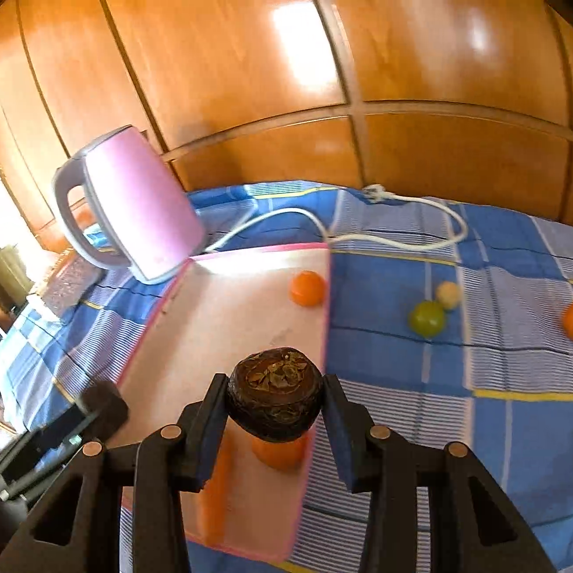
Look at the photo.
Would a hand coming straight in from the left edge of the frame pass the green fruit at (x=428, y=315)'s horizontal position before reaching the orange at (x=308, y=287)'s?
No.
On a mirror-reversed display of this view, which side of the orange at (x=308, y=287) would the small yellow-brown round fruit at (x=448, y=295) show up on, right or left?
Left.
With y measured downward from the top of the image, whose center has the lower y number, the dark round fruit at (x=274, y=388) or the orange at (x=308, y=287)?
The orange.
Would a coin placed midway between the dark round fruit at (x=274, y=388) and the small yellow-brown round fruit at (x=448, y=295) be on the right of the small yellow-brown round fruit at (x=448, y=295) in the photo?
No.
